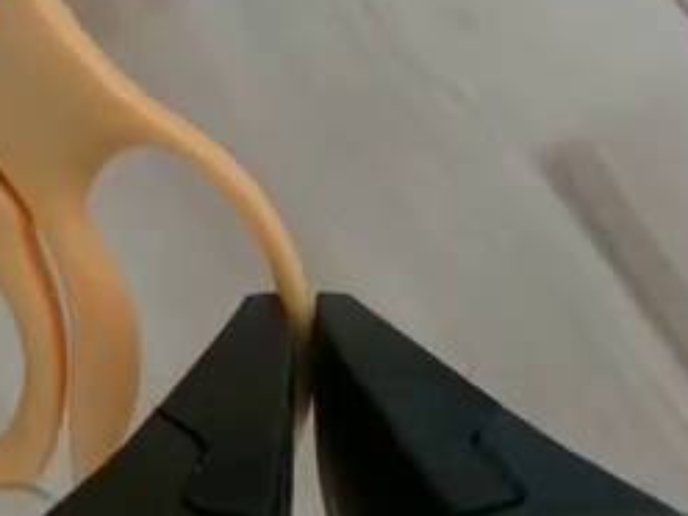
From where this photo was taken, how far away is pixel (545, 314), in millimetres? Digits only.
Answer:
200
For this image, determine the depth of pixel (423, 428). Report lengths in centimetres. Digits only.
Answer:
7.7
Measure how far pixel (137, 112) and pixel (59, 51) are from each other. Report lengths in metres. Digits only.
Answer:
0.011
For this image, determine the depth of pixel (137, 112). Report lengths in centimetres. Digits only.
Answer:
10.3
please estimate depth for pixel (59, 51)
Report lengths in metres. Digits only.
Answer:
0.099
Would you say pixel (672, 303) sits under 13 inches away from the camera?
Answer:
Yes
